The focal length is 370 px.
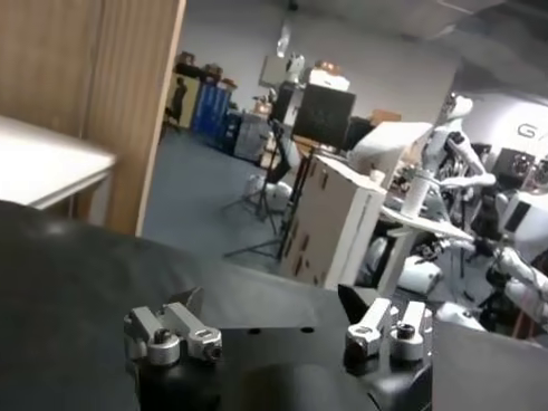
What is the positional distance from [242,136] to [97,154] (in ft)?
17.858

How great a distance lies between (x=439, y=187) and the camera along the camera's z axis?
2.655 meters

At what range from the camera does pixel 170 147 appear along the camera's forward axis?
5415mm

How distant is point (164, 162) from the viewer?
4517 mm

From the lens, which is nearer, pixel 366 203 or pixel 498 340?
pixel 498 340

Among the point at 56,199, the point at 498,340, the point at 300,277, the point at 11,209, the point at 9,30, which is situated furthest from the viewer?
the point at 300,277

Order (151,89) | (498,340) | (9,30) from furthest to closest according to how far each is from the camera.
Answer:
(9,30)
(151,89)
(498,340)

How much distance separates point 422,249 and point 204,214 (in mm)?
1777

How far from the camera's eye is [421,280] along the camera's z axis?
2821 mm

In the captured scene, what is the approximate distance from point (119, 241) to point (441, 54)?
23.730 feet

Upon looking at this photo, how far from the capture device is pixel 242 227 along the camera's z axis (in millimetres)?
3159

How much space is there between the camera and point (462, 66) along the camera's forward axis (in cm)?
649.6

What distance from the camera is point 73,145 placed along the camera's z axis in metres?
1.020

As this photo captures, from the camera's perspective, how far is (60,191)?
74.8cm

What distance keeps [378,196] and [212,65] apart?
240.58 inches

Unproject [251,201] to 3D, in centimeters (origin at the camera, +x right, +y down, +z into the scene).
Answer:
(-24.5, -4.1, 394.2)

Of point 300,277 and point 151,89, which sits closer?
point 151,89

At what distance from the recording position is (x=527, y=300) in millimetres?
1842

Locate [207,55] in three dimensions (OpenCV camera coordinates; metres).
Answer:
(-1.222, -2.719, 6.596)

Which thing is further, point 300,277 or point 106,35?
point 300,277

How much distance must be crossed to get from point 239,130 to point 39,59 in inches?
210.70

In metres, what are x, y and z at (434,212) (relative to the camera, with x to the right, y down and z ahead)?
(1.244, 0.057, 2.892)

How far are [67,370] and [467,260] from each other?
458.2 cm
